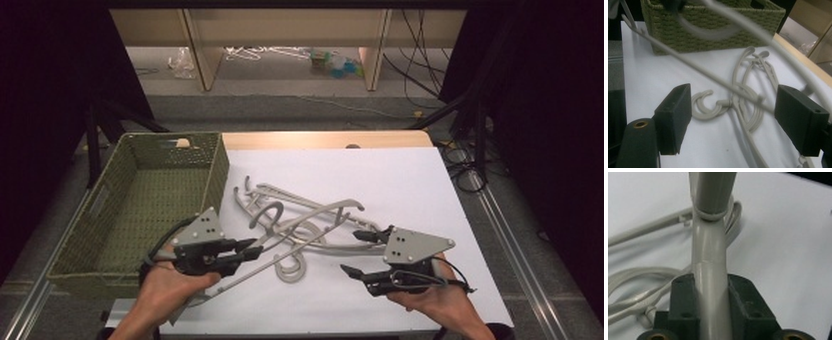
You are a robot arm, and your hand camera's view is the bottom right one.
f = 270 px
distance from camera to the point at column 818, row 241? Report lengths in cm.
43.4 cm
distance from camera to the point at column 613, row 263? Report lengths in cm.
34.0 cm
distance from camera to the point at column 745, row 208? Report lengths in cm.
46.5 cm
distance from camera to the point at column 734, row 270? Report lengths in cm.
36.4 cm
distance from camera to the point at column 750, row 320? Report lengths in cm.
7.8 cm
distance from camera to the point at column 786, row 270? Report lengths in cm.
37.9 cm
